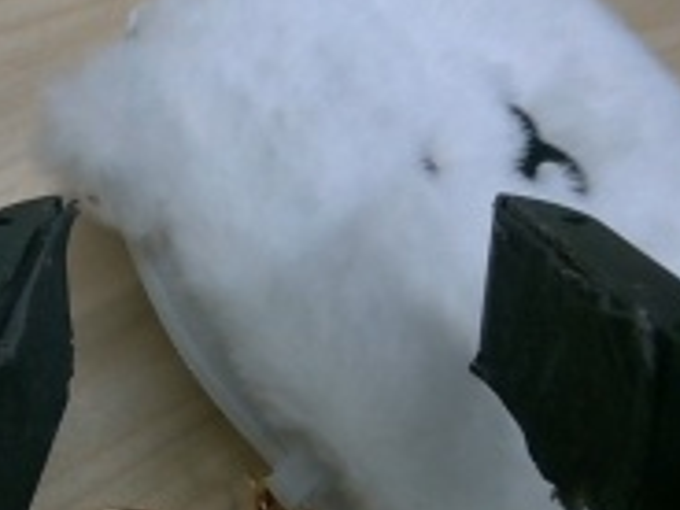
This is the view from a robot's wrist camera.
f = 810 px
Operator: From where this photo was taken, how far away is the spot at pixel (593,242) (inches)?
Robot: 3.6 in.
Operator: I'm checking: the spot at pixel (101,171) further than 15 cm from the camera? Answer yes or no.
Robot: No.
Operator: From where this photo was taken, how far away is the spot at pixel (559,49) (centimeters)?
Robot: 16.4 cm.
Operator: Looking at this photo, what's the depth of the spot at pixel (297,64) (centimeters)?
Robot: 13.3 cm.
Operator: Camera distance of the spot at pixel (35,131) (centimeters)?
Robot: 13.6 cm.
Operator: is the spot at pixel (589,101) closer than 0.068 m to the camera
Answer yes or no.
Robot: No.
